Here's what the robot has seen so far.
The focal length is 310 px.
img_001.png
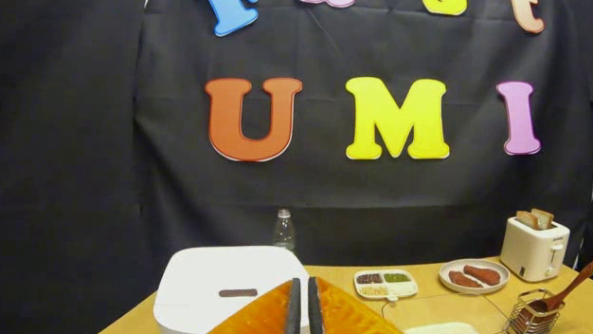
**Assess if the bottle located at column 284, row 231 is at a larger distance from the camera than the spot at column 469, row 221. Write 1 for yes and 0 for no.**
0

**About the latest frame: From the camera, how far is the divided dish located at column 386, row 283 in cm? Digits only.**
68.2

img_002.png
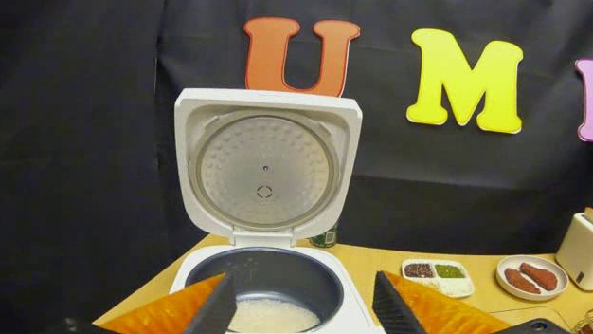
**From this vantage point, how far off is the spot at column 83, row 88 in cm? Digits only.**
58.7

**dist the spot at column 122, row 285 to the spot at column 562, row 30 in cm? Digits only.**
155.8

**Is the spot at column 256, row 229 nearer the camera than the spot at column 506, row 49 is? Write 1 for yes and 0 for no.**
1

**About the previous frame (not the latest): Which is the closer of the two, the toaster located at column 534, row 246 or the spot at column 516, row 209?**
toaster located at column 534, row 246

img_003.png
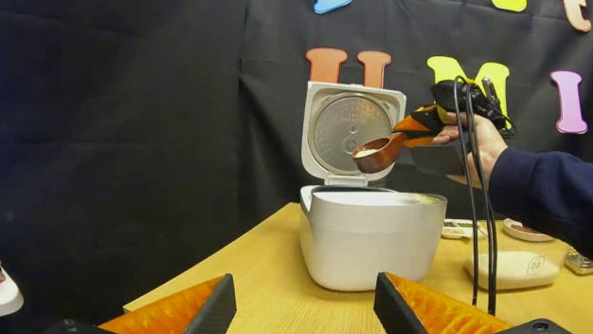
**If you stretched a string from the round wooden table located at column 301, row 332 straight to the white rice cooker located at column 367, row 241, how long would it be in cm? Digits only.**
17.1

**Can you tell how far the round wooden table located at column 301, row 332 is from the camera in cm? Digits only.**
33.4

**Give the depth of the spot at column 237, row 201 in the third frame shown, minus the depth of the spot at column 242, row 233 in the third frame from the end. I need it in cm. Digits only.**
18.5

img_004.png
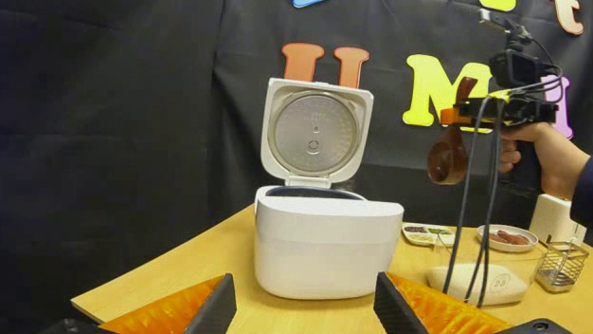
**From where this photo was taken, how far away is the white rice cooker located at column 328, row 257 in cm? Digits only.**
39.8

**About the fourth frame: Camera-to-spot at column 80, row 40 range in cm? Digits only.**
57.9

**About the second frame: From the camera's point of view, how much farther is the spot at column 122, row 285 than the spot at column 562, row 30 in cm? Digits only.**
23.7

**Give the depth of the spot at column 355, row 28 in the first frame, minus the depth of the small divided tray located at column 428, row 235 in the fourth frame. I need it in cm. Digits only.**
13.4

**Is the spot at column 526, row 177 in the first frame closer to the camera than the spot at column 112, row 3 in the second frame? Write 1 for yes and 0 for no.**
0

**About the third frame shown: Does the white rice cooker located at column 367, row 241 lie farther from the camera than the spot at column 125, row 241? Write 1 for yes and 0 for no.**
0

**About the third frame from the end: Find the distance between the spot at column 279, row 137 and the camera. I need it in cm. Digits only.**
39.0

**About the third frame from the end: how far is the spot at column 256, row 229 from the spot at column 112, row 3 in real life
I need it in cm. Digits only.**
72.4

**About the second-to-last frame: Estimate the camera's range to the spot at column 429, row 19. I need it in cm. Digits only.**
93.3

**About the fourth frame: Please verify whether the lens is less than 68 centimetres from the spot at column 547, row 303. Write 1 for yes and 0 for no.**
1

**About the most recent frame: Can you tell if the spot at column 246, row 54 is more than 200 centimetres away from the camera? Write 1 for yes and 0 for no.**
0

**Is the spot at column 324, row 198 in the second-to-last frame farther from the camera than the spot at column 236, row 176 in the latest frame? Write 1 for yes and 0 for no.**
0

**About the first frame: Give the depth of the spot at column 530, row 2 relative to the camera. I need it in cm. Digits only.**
68.9

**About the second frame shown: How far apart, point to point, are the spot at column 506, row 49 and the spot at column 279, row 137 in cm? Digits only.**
69.6

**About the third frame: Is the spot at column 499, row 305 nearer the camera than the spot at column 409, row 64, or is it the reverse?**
spot at column 499, row 305

